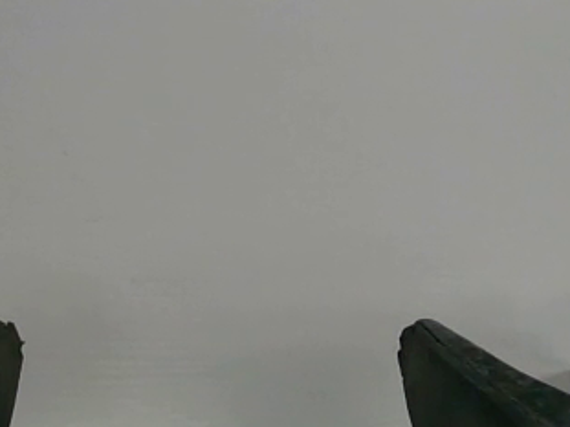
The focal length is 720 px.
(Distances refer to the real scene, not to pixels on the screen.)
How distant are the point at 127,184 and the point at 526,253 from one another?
0.233 m

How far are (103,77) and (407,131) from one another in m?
0.190

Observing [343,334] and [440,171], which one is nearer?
[343,334]

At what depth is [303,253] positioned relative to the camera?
0.401 metres

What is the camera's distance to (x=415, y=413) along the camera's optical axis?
0.470 ft

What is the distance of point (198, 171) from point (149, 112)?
0.166ft

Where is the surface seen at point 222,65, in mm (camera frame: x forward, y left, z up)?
(456, 40, 93)

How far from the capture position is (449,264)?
41.2 centimetres

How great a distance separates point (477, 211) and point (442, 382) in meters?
0.319

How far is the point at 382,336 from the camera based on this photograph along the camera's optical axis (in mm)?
384

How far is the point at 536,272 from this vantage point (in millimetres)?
417

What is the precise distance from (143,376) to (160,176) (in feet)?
0.387

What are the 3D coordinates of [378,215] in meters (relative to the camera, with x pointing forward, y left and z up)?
(0.420, -0.053, -0.001)

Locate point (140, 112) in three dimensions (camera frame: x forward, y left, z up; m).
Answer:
(0.431, 0.087, 0.060)

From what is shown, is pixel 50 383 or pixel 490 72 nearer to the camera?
pixel 50 383

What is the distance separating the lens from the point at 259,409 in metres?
0.356

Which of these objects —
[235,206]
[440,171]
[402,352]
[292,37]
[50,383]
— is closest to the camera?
[50,383]

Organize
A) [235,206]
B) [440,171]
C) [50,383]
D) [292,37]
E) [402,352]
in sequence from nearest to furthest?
[50,383], [402,352], [235,206], [440,171], [292,37]

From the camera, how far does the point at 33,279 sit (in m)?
0.371

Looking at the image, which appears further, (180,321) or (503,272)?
(503,272)

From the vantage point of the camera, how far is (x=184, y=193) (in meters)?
0.408

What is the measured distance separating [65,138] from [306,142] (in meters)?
0.143

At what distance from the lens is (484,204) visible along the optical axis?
0.434 metres
